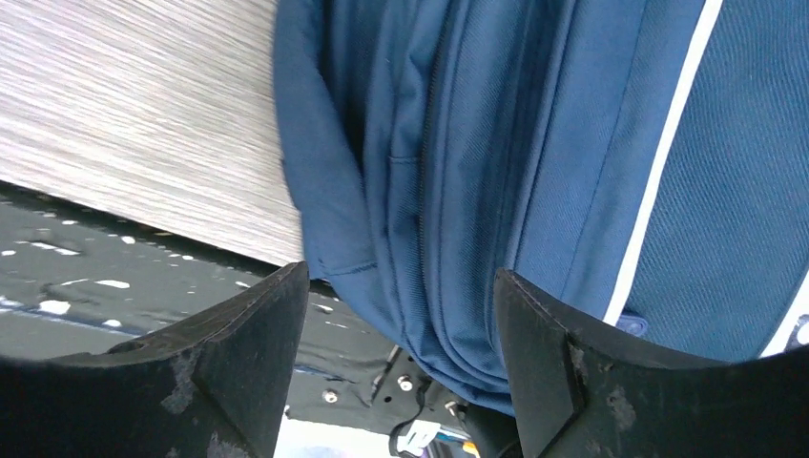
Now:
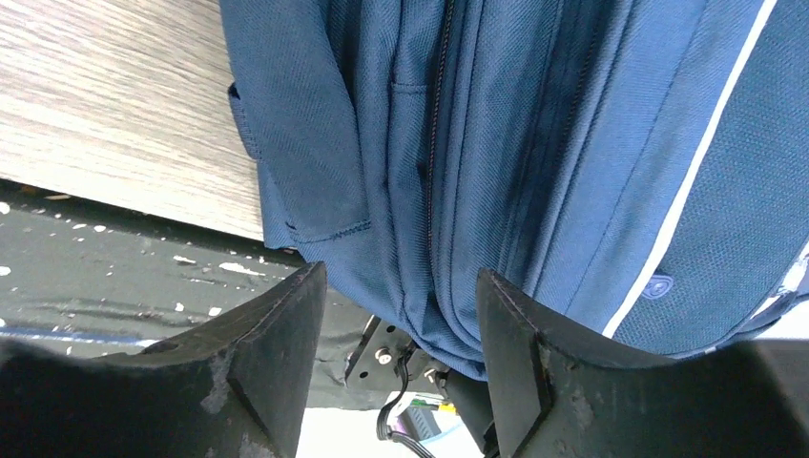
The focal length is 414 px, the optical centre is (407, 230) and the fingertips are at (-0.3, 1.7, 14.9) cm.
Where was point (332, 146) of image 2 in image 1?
[347, 202]
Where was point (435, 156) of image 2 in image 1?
[423, 207]
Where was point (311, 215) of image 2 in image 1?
[334, 252]
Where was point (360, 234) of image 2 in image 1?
[371, 269]
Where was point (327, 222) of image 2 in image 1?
[346, 259]
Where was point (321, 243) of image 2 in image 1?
[344, 276]
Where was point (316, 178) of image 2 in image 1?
[336, 225]
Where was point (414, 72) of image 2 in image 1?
[405, 148]
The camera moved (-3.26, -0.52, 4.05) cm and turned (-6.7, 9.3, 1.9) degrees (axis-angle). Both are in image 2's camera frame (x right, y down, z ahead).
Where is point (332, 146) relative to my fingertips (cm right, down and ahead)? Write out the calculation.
Same point in image 1: (347, 202)
Lens distortion: small
Without the rotation = (347, 202) rotated by (6.7, -9.3, -1.9) degrees = (273, 154)
Parallax in x = 273 - 332 = -59 px
Pixels from centre = 273 - 407 = -134 px
Depth = (focal length * move right - pixels from centre * move ahead) / parallax = (414 * (-3.26) - (-134) * 4.05) / (-59) = (-1349.64 - (-542.7)) / (-59) = -806.94 / (-59) = 13.7 cm
Right of the camera = (x - centre x) * depth / focal length = (332 - 407) * 13.7 / 414 = -2.5 cm
Down from the camera = (y - centre y) * depth / focal length = (146 - 230) * 13.7 / 414 = -2.8 cm
From the fingertips = (right, down, depth) - fingertips = (-2.5, -2.8, 13.7) - (-0.3, 1.7, 14.9) = (-2.2, -4.5, -1.2) cm
Is that point where the fingertips would close? no
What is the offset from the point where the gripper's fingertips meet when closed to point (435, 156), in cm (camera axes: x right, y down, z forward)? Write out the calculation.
Same point in image 1: (423, 207)
Lens distortion: small
Without the rotation = (423, 207) rotated by (6.7, -9.3, -1.9) degrees = (354, 158)
Parallax in x = 354 - 435 = -81 px
Pixels from centre = 354 - 407 = -53 px
Depth = (focal length * move right - pixels from centre * move ahead) / parallax = (414 * (-3.26) - (-53) * 4.05) / (-81) = (-1349.64 - (-214.65)) / (-81) = -1134.99 / (-81) = 14.0 cm
Right of the camera = (x - centre x) * depth / focal length = (435 - 407) * 14.0 / 414 = 0.9 cm
Down from the camera = (y - centre y) * depth / focal length = (156 - 230) * 14.0 / 414 = -2.5 cm
From the fingertips = (right, down, depth) - fingertips = (0.9, -2.5, 14.0) - (-0.3, 1.7, 14.9) = (1.2, -4.2, -0.9) cm
Is that point where the fingertips would close? no
